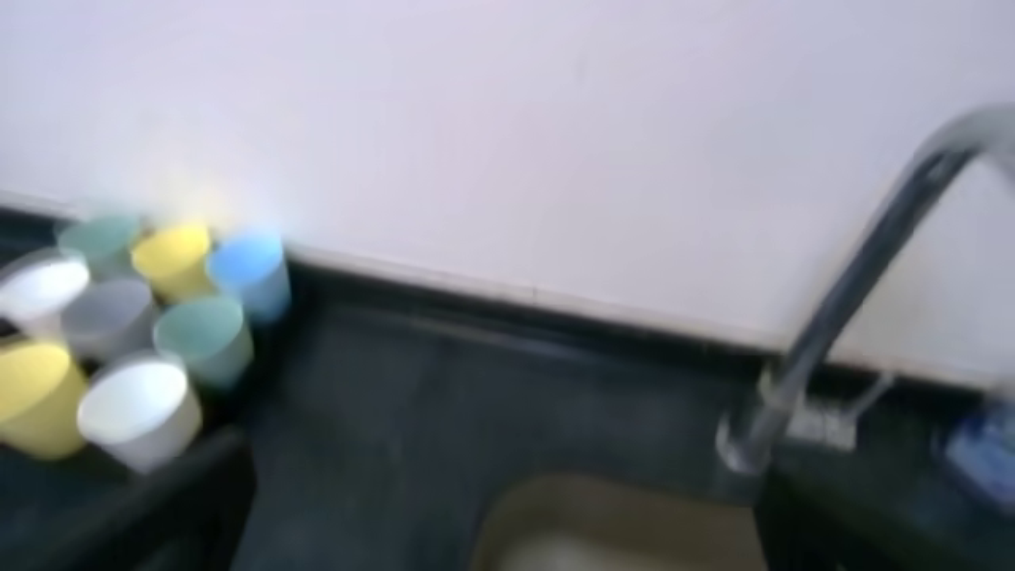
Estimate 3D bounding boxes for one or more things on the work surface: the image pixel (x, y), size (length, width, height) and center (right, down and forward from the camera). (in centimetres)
- white cup: [143, 411], [8.1, 7.7, 8.7], [-29.6, 11.9, 43.6] cm
- green cup: [211, 337], [8.1, 6.9, 8.4], [-27.4, 6.6, 49.1] cm

